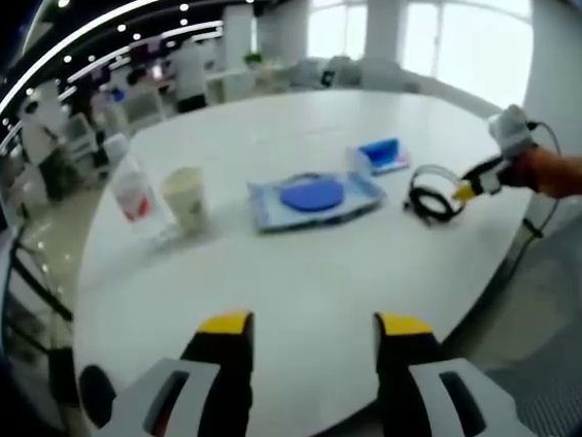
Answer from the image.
Could you figure out which of the blue pouch seen at [380, 155] and the cream paper cup seen at [185, 196] is farther away? -> Comparing the blue pouch seen at [380, 155] with the cream paper cup seen at [185, 196], the object at greater depth is the blue pouch.
From the camera's point of view, is the round white desk seen at [313, 280] or the blue disc seen at [313, 198] farther away? -> Of the blue disc seen at [313, 198] and the round white desk seen at [313, 280], the more remote from the camera is the blue disc.
Let me know whether point [254, 307] is farther from the camera than 6 inches. (yes/no) -> yes
I'm wondering how far the round white desk seen at [313, 280] is from the blue pouch seen at [380, 155]. A rough figure will do. -> Between the blue pouch seen at [380, 155] and the round white desk seen at [313, 280], the distance is 14 inches.
What is the depth value of point [302, 236]? A rough figure will do. -> Point [302, 236] has a depth from the camera of 12 inches.
Which has the lower depth value, point [270, 115] or point [182, 92]? -> Of the two, point [270, 115] and point [182, 92], the one nearest the camera is point [270, 115].
Check if point [335, 49] is closer to camera than point [384, 135]. (yes/no) -> no
i need the depth for point [377, 128]
A rough figure will do. -> In camera coordinates, point [377, 128] has a depth of 26 inches.
